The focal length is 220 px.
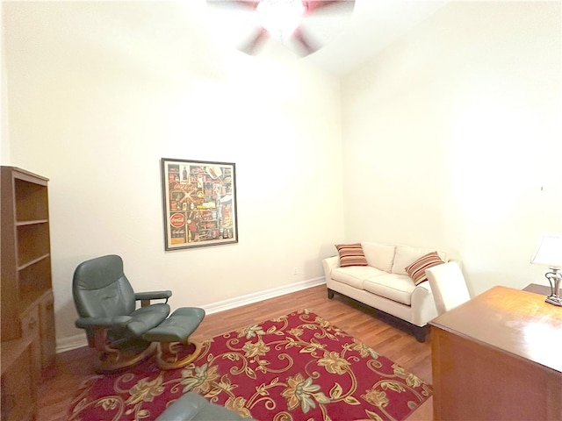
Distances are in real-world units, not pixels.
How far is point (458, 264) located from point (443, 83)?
92.3 inches

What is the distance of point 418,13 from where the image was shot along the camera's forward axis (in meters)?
2.90

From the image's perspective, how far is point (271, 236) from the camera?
3.55 m

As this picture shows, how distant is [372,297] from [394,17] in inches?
148

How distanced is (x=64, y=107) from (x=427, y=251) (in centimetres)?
460

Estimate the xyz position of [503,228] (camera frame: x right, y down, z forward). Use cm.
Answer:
(245, 20, 237)

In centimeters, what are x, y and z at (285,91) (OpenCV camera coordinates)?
(8, -201, 364)

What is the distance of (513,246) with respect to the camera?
2.32 metres

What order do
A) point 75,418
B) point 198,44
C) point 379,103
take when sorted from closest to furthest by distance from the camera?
point 75,418
point 198,44
point 379,103

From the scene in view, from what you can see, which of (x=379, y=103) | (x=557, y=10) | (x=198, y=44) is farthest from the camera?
(x=379, y=103)

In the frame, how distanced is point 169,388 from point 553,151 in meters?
4.03

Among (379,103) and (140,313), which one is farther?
(379,103)

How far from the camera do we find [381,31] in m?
3.15

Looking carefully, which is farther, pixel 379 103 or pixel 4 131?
pixel 379 103

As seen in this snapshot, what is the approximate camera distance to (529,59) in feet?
7.07

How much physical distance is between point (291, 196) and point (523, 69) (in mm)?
3005

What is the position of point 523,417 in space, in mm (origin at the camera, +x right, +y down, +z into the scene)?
(1147, 977, 1019)

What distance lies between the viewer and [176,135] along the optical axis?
282 centimetres

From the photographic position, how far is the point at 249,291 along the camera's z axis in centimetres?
334

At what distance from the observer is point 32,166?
7.14 feet

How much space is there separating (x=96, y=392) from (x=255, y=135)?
130 inches

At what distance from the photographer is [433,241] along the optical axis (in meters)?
2.99

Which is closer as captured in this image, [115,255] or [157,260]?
[115,255]
